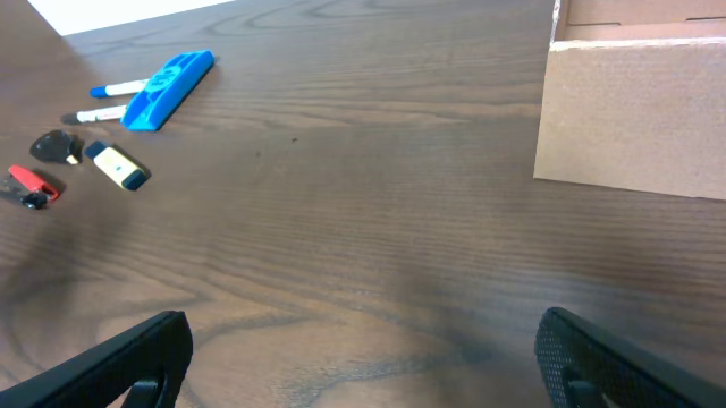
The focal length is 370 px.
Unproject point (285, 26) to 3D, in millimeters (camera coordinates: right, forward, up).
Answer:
(-106, 522, 250)

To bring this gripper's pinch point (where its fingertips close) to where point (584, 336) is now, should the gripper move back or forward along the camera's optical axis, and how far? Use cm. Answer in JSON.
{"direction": "back", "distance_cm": 1.9}

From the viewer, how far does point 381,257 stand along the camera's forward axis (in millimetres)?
248

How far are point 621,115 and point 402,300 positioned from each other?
0.513 feet

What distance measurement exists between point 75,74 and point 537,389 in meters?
0.831

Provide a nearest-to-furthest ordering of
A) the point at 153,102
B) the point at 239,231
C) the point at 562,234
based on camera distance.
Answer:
the point at 562,234 < the point at 239,231 < the point at 153,102

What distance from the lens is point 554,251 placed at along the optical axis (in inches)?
8.58

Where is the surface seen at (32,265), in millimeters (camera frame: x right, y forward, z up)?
(-315, 350, -61)

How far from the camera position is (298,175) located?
0.321 metres

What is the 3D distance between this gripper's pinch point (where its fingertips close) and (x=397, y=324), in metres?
0.130

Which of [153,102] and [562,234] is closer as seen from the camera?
[562,234]

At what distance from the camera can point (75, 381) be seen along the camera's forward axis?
0.204 ft

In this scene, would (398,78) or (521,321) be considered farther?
(398,78)

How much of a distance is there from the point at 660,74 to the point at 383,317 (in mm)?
186

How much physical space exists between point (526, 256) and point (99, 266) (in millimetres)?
347

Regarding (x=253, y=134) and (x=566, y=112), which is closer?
(x=566, y=112)

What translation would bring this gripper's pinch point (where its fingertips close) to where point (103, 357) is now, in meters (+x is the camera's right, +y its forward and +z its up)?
(-0.048, -0.026, 0.006)

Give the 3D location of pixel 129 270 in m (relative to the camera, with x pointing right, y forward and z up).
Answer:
(-0.194, 0.308, -0.057)

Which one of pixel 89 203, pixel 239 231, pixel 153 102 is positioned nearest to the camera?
pixel 239 231

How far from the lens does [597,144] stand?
209 mm

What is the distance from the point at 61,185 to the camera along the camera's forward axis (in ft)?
1.403

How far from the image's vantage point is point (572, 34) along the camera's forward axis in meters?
0.332

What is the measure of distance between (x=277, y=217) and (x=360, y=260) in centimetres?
8.6

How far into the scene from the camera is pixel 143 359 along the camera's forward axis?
79 millimetres

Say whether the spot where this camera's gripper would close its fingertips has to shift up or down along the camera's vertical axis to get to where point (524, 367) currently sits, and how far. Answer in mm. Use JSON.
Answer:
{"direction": "down", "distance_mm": 49}

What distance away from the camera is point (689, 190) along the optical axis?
0.695 feet

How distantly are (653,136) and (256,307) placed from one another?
25.6 cm
